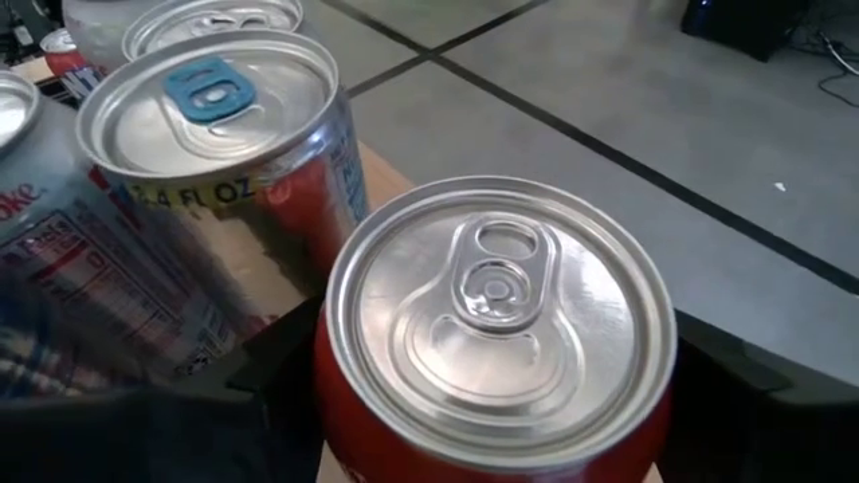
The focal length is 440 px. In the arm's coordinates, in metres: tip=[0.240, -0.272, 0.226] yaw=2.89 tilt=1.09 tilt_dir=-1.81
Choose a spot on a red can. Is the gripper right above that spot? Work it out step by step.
Red can: at (497, 322)
Spot straight below the gripper: (470, 316)
Error right in the image ~ 0.001 m
Error up in the image ~ -0.023 m
Image right, in the arm's axes = (cos(yaw), sin(yaw)) = (cos(2.89), sin(2.89)) = (-0.969, 0.249)
Image up, in the arm's axes = (-sin(yaw), cos(yaw)) = (-0.249, -0.969)
Move = error right * image right + error up * image up = 0.001 * (-0.969, 0.249) + (-0.023) * (-0.249, -0.969) = (0.005, 0.023) m
New position = tip + move = (0.240, -0.272) + (0.005, 0.023) = (0.245, -0.249) m
Length of the move = sqrt(0.005**2 + 0.023**2) = 0.024 m
Lined up (within 0.02 m)? 0.024 >= 0.02, so no
